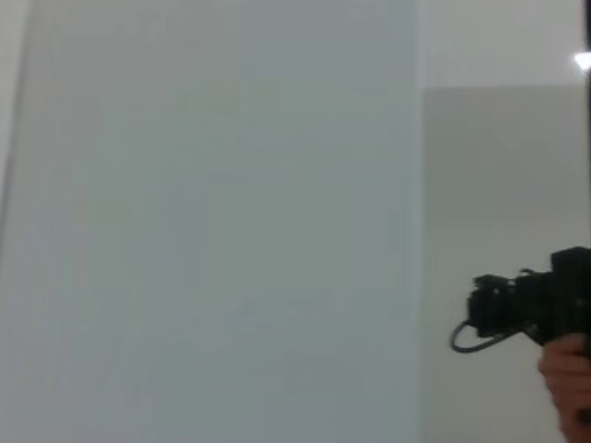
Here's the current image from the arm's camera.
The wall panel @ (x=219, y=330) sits 90 cm from the camera.
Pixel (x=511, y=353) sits 194 cm from the camera.
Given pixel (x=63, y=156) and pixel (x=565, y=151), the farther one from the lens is pixel (x=565, y=151).
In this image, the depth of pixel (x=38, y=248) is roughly 94 cm.
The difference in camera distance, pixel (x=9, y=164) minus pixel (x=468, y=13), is -120 cm.
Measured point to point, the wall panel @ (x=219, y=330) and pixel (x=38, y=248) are 19 cm apart.
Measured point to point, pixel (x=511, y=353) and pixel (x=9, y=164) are 124 cm apart.
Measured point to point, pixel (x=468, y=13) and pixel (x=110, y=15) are 129 cm apart.
